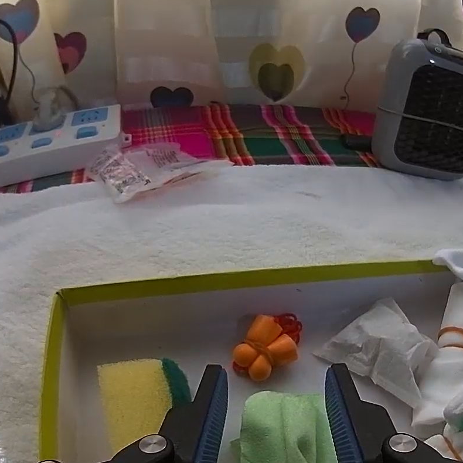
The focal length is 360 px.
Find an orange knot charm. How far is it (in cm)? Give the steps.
Pixel: (269, 344)
Endpoints: (247, 331), (291, 361)
Apparent size = sqrt((291 - 247)^2 + (361 - 331)^2) = 53 px
Physical size: about 2.3 cm
Depth = focal length * physical size / apparent size = 360 * 2.3 / 53 = 15.6 cm
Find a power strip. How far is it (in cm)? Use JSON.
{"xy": [22, 154], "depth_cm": 22.7}
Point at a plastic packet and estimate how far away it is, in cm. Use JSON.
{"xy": [146, 167], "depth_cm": 23.8}
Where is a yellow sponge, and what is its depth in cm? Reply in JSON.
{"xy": [139, 392], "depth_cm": 11.1}
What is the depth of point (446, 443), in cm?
11.3
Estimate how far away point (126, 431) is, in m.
0.103
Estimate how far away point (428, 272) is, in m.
0.179
